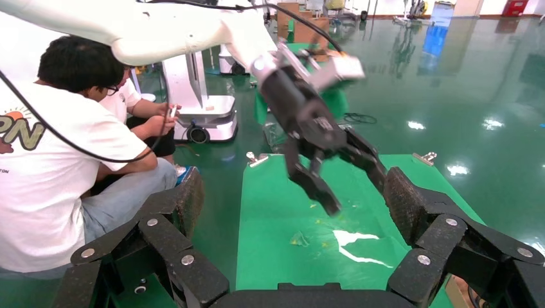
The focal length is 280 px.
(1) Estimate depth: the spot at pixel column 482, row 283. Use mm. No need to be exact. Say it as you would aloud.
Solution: ninety-three millimetres
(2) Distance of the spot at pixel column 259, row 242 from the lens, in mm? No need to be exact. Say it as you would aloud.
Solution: six hundred thirty-two millimetres
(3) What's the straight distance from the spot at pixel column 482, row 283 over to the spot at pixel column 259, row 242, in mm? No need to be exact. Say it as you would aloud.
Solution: five hundred sixty-nine millimetres
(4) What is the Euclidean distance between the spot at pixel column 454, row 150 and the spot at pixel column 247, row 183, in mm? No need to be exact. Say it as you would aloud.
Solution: one thousand seven hundred forty-six millimetres
